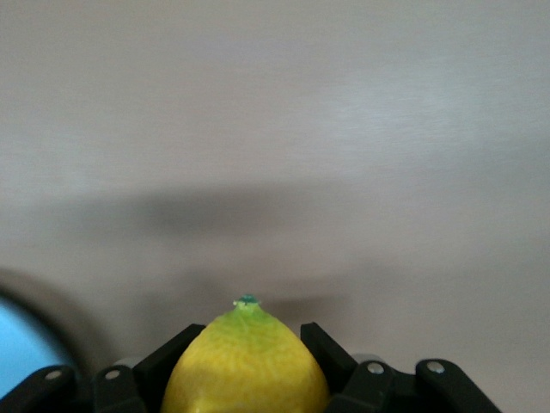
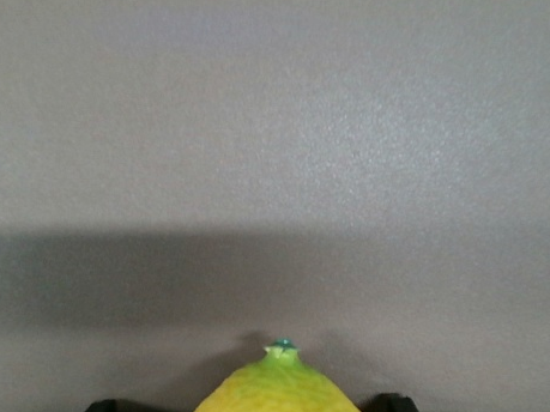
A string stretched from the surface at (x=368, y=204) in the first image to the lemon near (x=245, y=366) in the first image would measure 12.6 cm.
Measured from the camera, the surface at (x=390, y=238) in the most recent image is 13.9 cm away.
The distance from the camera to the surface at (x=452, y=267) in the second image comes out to 13.9 cm.
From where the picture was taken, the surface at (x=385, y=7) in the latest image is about 13.9 cm away.
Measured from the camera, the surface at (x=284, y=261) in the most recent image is 13.9 cm away.
